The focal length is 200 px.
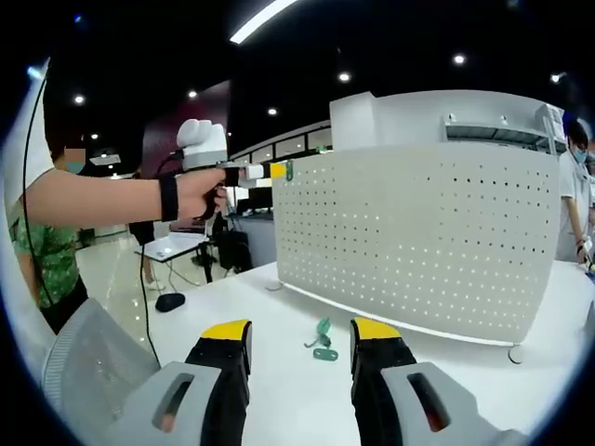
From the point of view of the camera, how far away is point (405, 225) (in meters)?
0.33

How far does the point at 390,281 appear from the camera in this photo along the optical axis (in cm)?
36.6

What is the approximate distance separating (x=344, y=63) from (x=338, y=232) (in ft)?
9.74

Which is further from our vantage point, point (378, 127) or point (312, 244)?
point (378, 127)

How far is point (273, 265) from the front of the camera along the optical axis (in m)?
0.79

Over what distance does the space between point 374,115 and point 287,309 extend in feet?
9.25

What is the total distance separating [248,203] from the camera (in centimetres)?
300.1

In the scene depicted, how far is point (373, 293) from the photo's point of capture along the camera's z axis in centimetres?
39.7

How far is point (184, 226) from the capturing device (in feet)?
2.72

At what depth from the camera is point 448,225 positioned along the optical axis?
271 millimetres

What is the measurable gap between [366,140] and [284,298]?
8.423ft

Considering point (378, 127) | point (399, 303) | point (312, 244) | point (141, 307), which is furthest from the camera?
point (378, 127)

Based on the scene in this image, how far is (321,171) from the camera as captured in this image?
1.446ft

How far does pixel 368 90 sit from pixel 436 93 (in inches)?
43.02

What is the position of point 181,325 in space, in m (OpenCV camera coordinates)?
(-0.286, 0.230, 0.367)

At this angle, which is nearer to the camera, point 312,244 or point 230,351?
point 230,351

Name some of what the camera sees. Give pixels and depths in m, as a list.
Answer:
- white bench (280, 371): 0.267 m

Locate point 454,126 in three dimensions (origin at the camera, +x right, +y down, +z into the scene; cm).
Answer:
(163.5, -110.3, 139.6)
